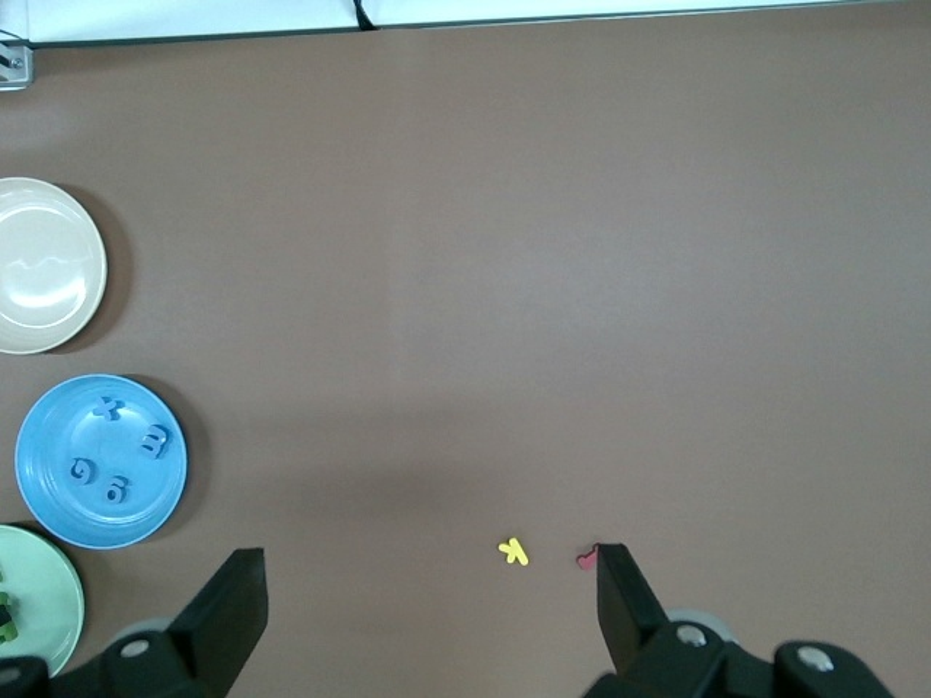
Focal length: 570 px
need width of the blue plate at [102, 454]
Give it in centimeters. 19.0
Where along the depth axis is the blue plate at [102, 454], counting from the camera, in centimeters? 64.7
